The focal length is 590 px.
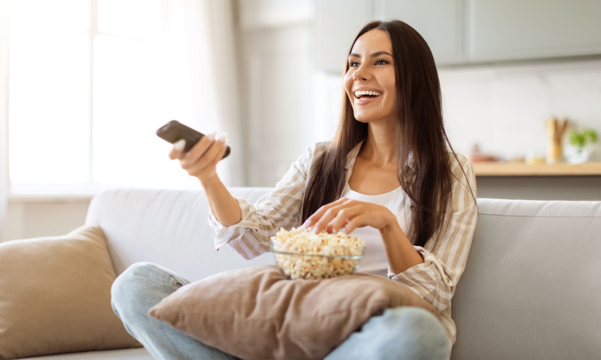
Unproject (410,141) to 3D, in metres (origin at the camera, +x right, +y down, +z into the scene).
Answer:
(0.30, -0.10, 1.60)

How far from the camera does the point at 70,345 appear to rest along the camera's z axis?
5.48 feet

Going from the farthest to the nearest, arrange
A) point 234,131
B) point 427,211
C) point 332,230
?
1. point 234,131
2. point 427,211
3. point 332,230

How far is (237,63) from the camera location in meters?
4.65

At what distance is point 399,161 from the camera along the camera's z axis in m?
1.60

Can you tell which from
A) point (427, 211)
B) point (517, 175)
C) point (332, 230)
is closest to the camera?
point (332, 230)

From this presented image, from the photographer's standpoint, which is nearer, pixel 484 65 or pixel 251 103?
pixel 484 65

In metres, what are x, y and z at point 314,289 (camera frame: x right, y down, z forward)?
(0.02, 0.19, 1.01)

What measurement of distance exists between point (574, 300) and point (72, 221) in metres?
2.73

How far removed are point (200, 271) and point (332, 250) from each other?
920 millimetres

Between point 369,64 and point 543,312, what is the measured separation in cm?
79

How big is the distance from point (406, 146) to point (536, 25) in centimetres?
228

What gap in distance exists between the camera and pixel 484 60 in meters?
3.58

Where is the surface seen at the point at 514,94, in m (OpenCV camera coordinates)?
(1.37, -0.55, 3.76)

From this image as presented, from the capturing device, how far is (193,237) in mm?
1915

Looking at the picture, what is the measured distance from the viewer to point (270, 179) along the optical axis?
4543 millimetres

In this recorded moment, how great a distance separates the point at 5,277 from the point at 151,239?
1.55ft

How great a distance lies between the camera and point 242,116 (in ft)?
15.2

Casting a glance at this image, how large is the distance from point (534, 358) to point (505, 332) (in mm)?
85

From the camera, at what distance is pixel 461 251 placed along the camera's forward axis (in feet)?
4.63

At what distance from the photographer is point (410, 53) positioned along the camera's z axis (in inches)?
63.5

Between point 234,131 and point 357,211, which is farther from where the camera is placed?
point 234,131
